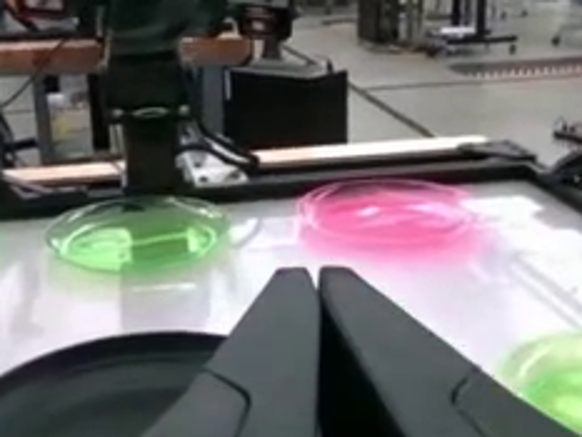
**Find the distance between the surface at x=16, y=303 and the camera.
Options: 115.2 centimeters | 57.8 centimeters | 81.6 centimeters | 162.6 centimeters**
57.8 centimeters

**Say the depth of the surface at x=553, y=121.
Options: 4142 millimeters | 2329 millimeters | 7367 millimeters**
4142 millimeters

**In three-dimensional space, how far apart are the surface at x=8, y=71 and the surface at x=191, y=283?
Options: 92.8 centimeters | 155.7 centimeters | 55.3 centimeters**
155.7 centimeters

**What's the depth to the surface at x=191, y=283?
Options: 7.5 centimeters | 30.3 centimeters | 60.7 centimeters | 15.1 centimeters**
60.7 centimeters

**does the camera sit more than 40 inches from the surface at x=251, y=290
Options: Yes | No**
No

